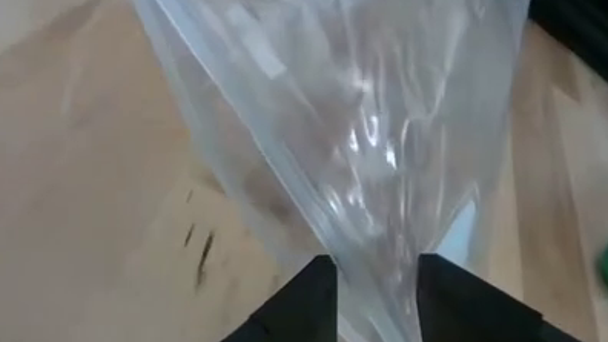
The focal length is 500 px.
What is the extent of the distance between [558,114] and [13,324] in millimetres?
306

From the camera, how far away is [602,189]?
0.279 metres

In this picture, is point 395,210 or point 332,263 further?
point 395,210

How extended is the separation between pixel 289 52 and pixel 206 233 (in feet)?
0.271

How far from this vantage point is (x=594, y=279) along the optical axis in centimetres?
21.9

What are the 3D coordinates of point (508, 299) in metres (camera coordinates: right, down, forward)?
(0.033, 0.020, 0.077)

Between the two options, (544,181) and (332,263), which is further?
(544,181)

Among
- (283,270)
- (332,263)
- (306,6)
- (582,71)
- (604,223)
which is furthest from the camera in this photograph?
(582,71)

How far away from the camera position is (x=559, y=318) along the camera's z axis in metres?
0.189

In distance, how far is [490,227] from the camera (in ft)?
0.646

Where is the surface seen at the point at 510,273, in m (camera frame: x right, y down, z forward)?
(0.080, 0.040, 0.187)

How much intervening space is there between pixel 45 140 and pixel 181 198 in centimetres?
3.4

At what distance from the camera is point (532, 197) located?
0.229 meters

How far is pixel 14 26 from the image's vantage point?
0.428 ft

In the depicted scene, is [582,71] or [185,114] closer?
[185,114]

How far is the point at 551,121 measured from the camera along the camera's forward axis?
292mm

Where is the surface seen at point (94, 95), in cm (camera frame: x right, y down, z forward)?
(-5.4, -1.9, 13.0)

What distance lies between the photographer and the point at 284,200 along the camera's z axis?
0.472 feet

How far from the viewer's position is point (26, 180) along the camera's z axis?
0.110 metres

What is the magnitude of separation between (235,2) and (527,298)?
154mm

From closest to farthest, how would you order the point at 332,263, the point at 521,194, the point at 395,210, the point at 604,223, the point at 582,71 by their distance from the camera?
the point at 332,263 < the point at 395,210 < the point at 521,194 < the point at 604,223 < the point at 582,71

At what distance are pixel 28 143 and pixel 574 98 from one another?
338 mm

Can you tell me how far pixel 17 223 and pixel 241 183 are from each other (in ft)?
0.182
